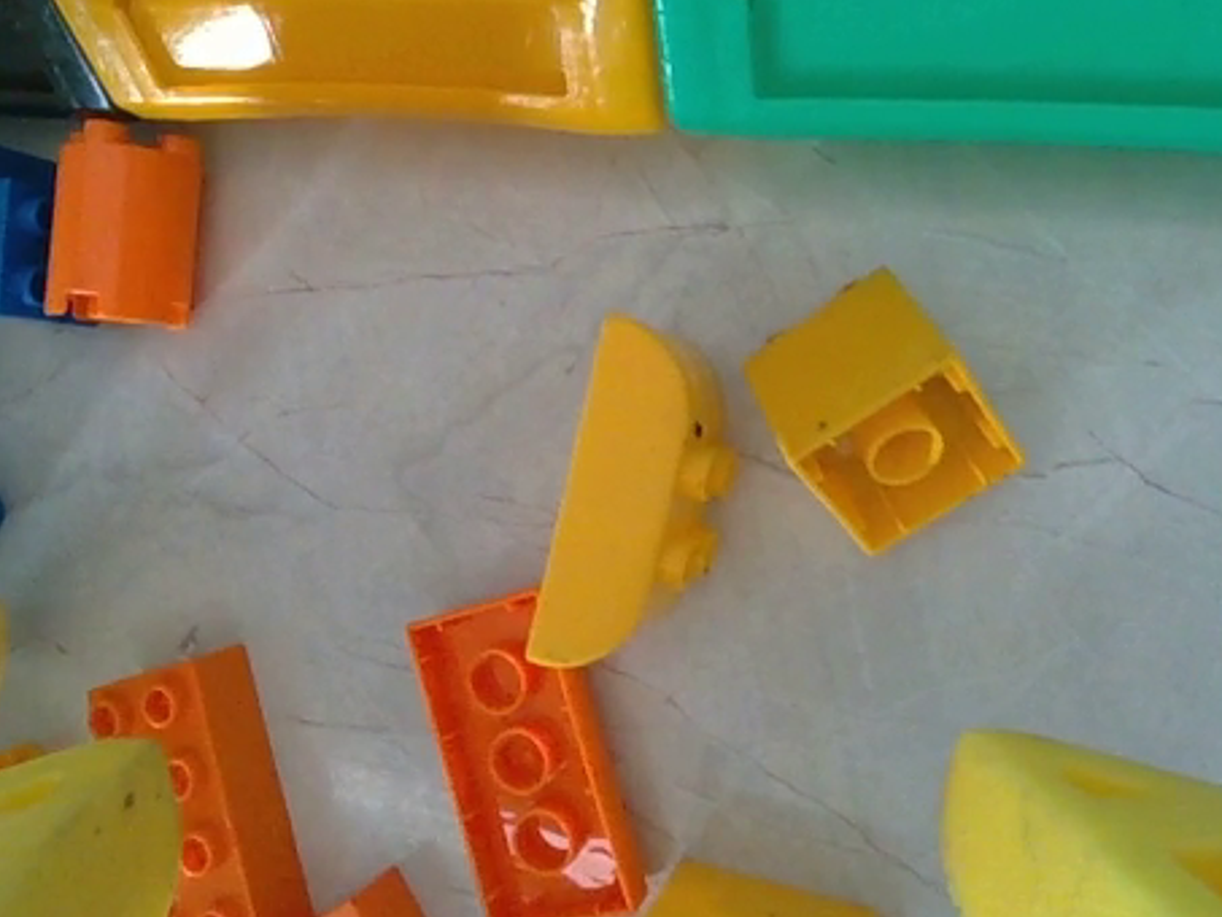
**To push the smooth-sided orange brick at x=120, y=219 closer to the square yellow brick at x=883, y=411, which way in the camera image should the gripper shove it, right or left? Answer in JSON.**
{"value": "right"}

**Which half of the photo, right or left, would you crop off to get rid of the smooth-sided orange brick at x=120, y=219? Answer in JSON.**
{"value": "left"}

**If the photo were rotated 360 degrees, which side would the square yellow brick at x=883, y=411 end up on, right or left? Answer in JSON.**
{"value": "right"}

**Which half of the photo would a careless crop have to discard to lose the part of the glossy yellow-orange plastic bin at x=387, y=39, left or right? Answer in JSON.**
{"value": "left"}

